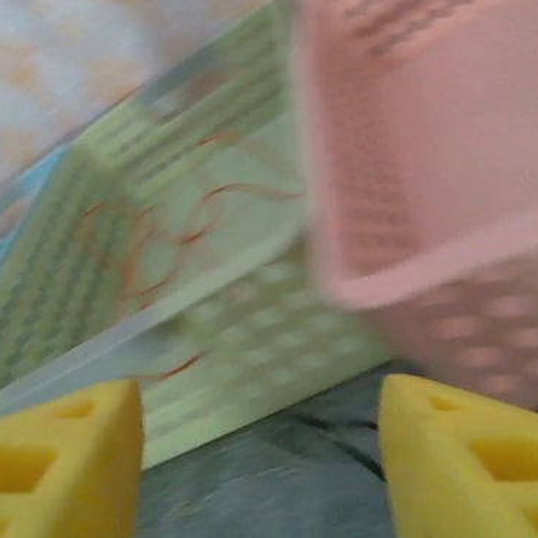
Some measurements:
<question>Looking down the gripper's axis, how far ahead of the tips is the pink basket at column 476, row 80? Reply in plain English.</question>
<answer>The axial distance from the jaws to the pink basket at column 476, row 80 is 9.6 inches.</answer>
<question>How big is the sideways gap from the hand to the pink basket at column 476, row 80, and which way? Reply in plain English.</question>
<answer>The horizontal offset in the image from the tool tip to the pink basket at column 476, row 80 is 4.8 inches right.</answer>
